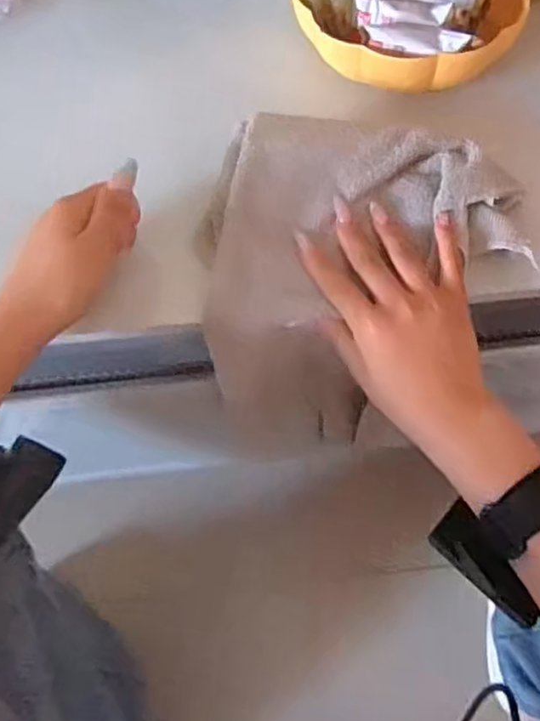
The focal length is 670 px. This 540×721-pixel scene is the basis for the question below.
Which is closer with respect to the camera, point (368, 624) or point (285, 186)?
point (285, 186)

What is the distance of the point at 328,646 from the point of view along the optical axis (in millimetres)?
845

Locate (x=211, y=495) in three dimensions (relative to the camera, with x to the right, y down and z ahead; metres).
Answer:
(-0.066, 0.153, 0.858)

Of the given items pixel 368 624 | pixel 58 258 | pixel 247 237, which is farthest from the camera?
pixel 368 624

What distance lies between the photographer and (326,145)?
0.433 m

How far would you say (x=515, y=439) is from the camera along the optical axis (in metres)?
0.393

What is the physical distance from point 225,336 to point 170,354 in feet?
0.293

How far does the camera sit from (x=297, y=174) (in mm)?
432

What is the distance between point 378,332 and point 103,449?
1.205ft

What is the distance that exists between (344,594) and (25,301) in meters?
0.592

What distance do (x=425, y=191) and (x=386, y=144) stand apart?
4.2 centimetres

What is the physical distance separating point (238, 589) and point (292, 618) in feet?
0.234

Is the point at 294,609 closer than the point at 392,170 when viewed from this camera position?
No

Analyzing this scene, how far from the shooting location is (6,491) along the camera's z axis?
407 mm

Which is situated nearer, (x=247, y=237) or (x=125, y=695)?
(x=247, y=237)

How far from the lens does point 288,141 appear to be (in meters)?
0.432

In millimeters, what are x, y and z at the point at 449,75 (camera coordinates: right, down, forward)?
(132, -208, 450)

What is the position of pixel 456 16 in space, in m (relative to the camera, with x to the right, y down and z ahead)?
(0.136, -0.249, 0.439)

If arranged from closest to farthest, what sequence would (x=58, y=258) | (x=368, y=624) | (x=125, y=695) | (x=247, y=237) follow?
(x=58, y=258) → (x=247, y=237) → (x=125, y=695) → (x=368, y=624)

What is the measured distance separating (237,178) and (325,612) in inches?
23.26

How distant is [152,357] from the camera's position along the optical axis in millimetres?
502

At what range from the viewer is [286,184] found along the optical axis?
1.415ft

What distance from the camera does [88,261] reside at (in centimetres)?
38.8
